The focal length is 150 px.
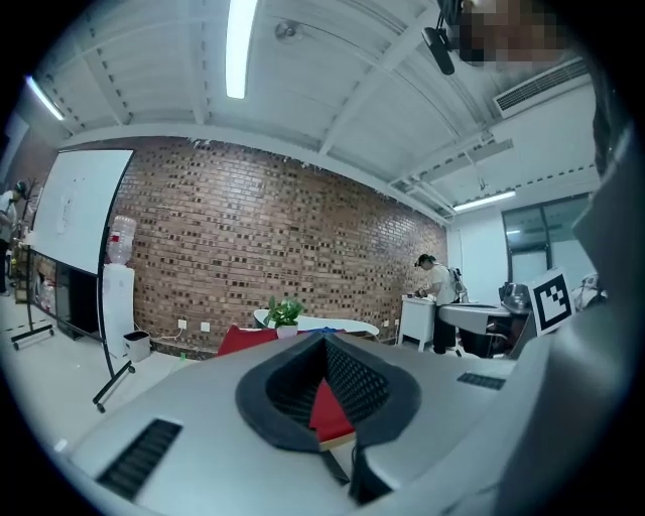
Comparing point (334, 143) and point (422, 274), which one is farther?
point (422, 274)

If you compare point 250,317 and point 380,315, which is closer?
point 250,317

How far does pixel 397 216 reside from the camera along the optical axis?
2.617 metres

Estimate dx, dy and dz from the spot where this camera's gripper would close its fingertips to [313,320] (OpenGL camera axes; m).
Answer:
(-0.107, -0.737, -1.630)

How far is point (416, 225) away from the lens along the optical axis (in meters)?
2.869

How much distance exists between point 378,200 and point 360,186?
407 millimetres

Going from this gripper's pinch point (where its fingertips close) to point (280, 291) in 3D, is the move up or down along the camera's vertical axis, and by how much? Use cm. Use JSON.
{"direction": "down", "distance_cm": 36.2}

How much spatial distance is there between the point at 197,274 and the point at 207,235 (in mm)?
426

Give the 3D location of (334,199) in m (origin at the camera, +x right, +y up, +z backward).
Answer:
(0.166, 0.784, -2.061)

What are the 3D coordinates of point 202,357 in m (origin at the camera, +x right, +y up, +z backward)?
(-1.313, -1.122, -1.228)

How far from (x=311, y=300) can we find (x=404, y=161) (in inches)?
106.04

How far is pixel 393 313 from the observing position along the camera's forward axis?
2376 mm

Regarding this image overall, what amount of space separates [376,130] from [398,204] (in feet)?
4.635

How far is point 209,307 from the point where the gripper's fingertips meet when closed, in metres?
1.785

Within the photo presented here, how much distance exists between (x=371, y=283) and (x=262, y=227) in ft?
5.536

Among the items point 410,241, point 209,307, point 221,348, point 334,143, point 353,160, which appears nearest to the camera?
point 221,348

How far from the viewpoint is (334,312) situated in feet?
6.282

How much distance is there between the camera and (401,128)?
1587 millimetres

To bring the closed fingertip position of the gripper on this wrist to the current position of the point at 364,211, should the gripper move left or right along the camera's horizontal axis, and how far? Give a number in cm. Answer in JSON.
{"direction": "right", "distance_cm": 64.4}

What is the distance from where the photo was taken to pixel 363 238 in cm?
220.8

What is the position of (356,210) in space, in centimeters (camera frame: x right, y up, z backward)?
(50.9, 67.3, -220.8)

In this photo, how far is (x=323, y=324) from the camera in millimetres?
1728

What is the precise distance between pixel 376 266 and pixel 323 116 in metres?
2.270

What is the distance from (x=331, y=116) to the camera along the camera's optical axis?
1600 millimetres

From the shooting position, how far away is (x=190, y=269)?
4.253 feet

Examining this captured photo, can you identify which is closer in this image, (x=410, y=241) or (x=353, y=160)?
(x=353, y=160)

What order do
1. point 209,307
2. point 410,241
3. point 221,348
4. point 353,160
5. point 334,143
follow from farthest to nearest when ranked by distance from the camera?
point 410,241 → point 353,160 → point 334,143 → point 209,307 → point 221,348
